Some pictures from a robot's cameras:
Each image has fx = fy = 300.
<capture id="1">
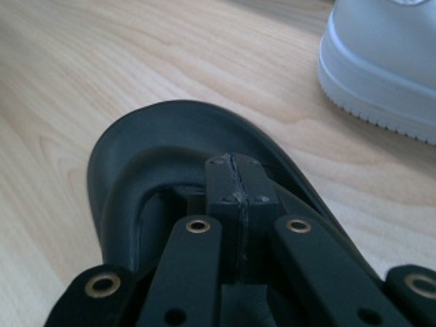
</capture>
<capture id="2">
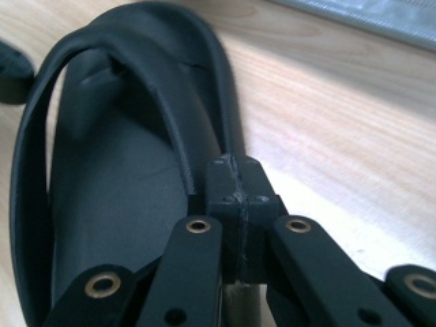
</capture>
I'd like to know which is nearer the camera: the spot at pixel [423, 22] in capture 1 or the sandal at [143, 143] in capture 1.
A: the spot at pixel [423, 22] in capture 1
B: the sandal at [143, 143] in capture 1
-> A
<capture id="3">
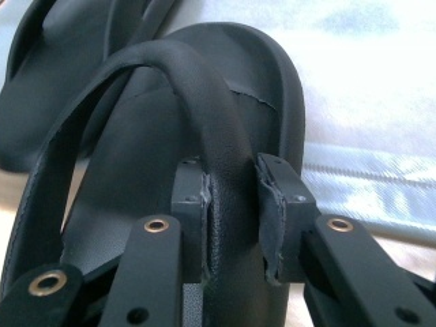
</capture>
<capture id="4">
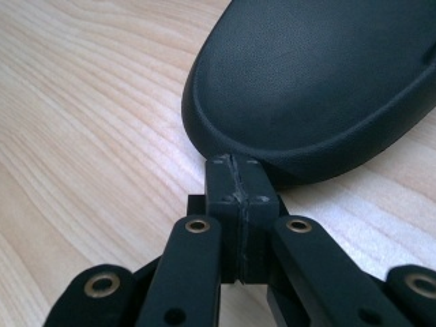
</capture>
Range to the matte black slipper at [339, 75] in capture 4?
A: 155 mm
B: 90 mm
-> B
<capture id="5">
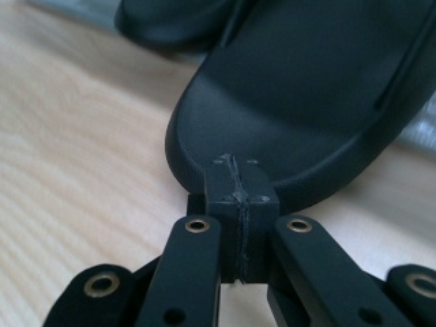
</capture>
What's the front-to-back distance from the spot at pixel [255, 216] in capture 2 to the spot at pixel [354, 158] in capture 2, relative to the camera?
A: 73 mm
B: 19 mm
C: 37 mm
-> A
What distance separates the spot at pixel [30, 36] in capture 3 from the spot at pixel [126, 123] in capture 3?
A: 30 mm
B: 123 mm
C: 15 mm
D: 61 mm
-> B
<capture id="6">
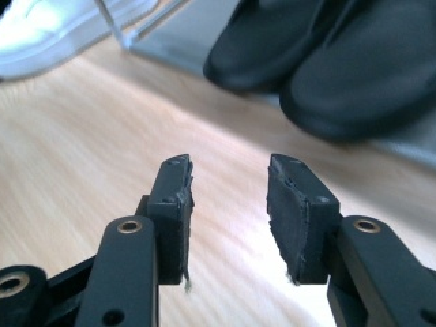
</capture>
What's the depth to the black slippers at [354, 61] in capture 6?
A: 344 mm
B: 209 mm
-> B
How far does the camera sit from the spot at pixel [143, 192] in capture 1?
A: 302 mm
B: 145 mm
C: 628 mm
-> B
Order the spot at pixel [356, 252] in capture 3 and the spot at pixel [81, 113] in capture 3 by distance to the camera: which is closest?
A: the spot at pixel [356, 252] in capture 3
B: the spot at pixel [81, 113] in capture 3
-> A
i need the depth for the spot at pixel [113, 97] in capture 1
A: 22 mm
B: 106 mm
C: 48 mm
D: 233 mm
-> D
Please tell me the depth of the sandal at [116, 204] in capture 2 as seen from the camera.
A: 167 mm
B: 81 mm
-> A
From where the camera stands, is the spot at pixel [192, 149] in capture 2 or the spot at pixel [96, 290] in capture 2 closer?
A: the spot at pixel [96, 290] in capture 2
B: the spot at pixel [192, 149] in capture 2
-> A
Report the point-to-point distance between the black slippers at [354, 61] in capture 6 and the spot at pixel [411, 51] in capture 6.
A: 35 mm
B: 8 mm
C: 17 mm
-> A
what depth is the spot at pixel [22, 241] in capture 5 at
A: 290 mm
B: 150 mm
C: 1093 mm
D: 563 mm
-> B
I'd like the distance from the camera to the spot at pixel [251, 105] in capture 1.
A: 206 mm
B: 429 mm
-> A
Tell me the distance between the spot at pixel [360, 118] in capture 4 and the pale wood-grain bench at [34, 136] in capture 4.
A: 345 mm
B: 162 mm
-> B
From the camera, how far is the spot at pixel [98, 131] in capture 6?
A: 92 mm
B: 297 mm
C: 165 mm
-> B
